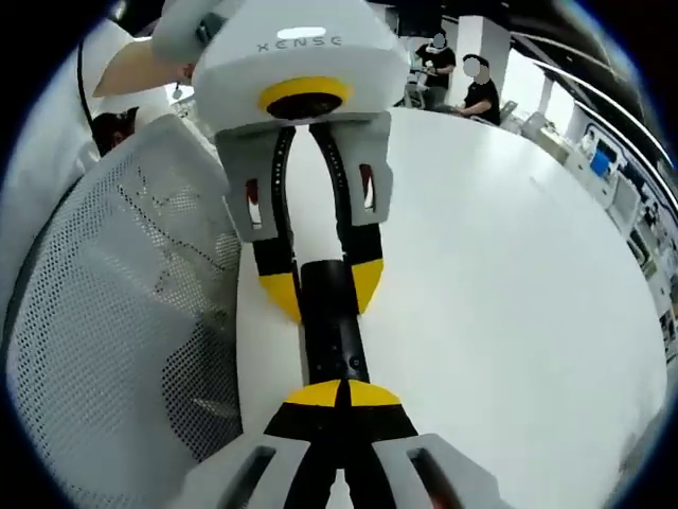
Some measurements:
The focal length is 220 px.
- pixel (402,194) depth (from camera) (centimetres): 25.9
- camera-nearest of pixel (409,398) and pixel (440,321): pixel (409,398)
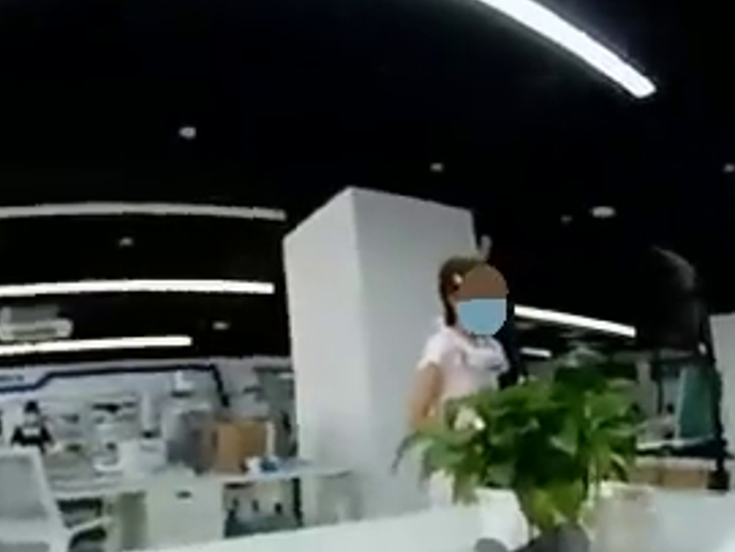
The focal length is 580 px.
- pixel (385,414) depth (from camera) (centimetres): 314.8
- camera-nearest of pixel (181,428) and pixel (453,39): pixel (453,39)
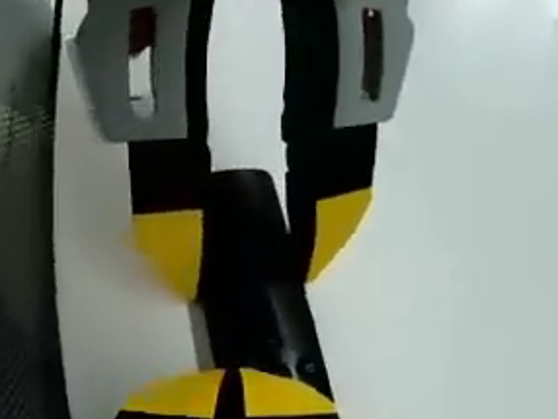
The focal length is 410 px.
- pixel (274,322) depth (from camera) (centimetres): 14.2
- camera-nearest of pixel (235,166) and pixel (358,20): pixel (358,20)
